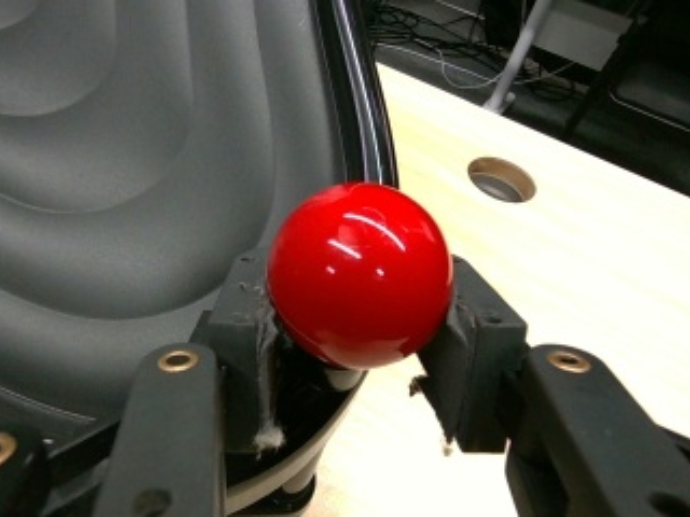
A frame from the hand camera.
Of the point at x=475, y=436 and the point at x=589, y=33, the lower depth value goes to the point at x=475, y=436.
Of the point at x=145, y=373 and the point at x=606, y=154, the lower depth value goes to the point at x=145, y=373.
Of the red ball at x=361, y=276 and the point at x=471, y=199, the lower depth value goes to the red ball at x=361, y=276.
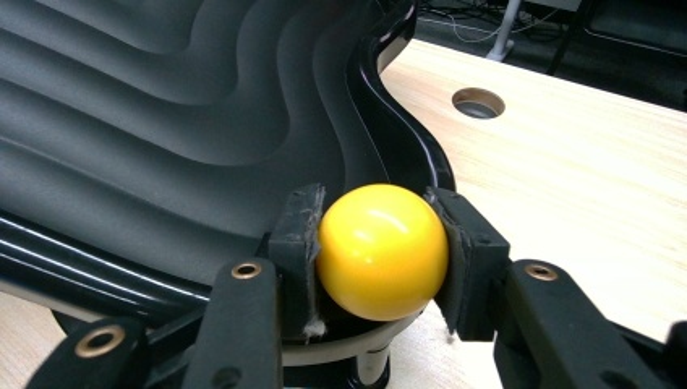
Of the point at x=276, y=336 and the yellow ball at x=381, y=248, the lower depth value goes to the point at x=276, y=336.
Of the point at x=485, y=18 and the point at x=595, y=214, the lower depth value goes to the point at x=595, y=214.
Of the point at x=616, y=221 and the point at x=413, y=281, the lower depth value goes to the point at x=413, y=281.
